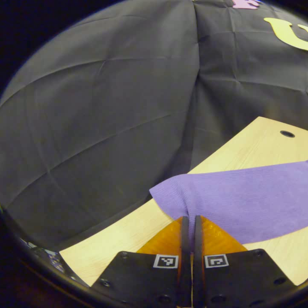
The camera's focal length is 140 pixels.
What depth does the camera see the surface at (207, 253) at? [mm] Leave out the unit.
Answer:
60
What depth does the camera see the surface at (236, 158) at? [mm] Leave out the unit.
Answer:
238
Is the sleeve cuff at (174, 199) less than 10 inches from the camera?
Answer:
yes
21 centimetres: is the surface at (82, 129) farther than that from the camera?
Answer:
yes
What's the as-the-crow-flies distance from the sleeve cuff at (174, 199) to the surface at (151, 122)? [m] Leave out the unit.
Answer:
0.551
